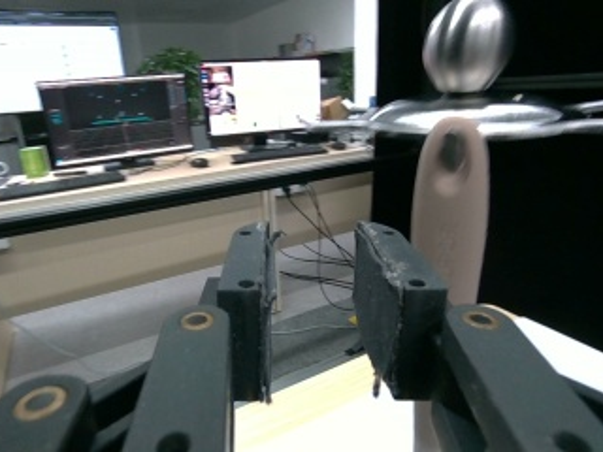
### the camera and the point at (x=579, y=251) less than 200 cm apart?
Yes.

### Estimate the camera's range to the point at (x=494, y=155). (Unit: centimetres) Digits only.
140.3

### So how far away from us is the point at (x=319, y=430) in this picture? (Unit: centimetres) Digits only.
50.1

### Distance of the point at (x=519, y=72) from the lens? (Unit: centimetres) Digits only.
129.0

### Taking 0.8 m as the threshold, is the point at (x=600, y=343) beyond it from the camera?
Yes.

